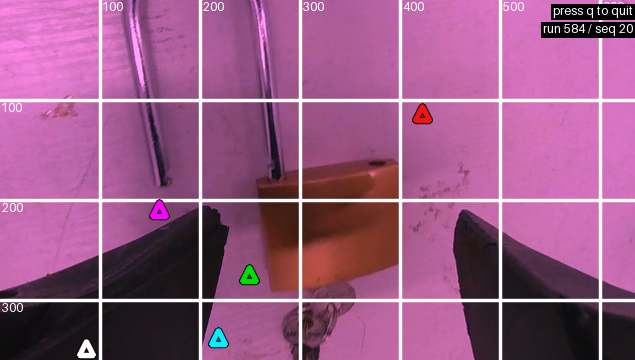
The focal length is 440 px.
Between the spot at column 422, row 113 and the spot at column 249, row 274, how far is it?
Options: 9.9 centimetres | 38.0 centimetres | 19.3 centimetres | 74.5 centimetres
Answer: 9.9 centimetres
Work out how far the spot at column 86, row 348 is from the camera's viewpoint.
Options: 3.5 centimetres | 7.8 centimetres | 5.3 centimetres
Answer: 7.8 centimetres
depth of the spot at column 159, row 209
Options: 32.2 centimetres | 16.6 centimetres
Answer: 16.6 centimetres
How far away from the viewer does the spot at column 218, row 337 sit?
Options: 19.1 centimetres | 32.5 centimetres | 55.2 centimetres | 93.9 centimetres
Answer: 19.1 centimetres
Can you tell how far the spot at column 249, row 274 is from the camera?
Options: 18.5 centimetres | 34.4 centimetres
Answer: 18.5 centimetres
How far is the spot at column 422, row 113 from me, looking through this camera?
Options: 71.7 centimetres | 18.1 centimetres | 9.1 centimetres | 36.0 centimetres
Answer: 18.1 centimetres
